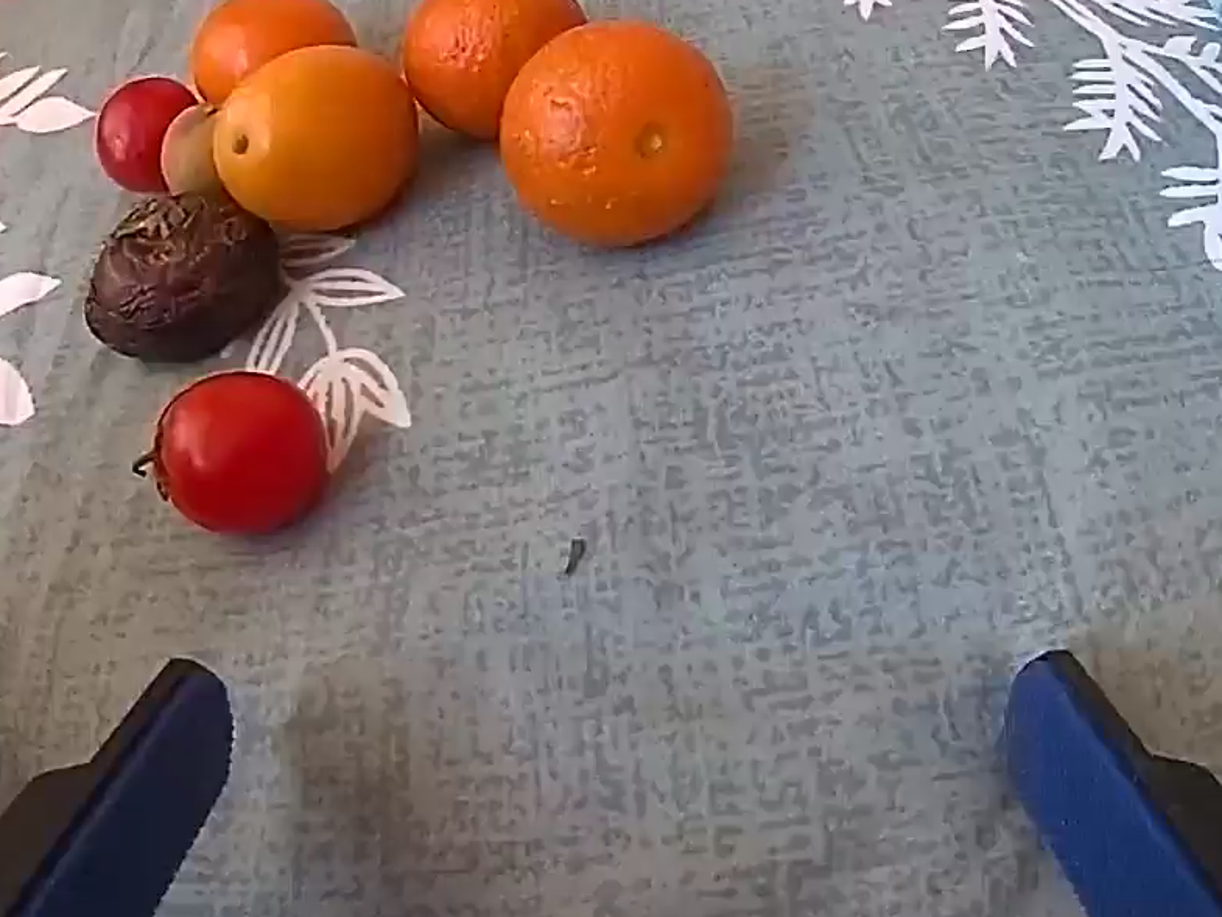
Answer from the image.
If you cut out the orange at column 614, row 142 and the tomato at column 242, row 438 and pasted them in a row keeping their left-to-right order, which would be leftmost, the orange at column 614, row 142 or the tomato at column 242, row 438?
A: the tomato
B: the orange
A

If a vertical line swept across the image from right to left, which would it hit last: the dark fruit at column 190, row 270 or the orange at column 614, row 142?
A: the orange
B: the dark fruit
B

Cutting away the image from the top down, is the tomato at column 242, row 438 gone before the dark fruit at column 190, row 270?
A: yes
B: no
B

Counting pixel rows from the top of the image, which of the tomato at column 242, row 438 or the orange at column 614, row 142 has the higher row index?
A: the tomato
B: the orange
A

